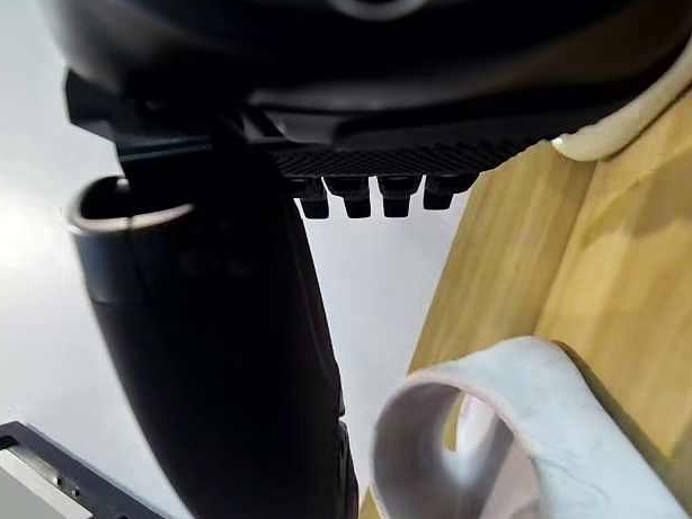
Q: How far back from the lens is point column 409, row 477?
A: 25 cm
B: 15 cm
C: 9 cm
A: B: 15 cm
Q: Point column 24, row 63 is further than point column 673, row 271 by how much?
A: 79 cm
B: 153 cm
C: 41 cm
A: C: 41 cm
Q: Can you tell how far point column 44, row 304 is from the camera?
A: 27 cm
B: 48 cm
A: B: 48 cm
